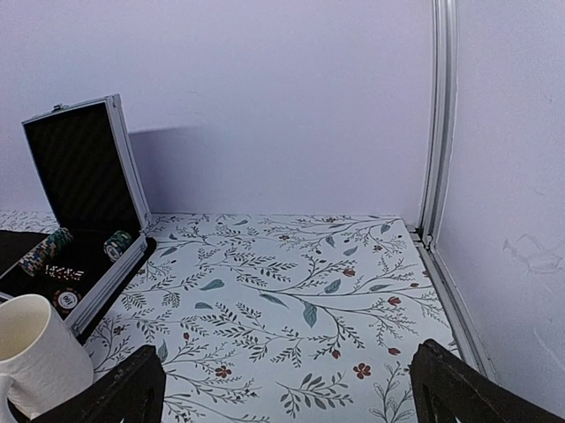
Operator: how much sideways and how much vertical for the gripper to target the cream mug
In meters, please.
Robot: 0.193 to the left, 0.099 down
Operator: The gripper needs to line up with the case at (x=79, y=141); what side-to-side move does that take? In meters, please.
Robot: 0.303 to the left
Operator: how far do I still have to push forward to be even with the cream mug
In meters, please. Just the number.
Robot: 0.034
Operator: would 0.1 metres of forward travel leave the gripper short of the case
Robot: Yes.
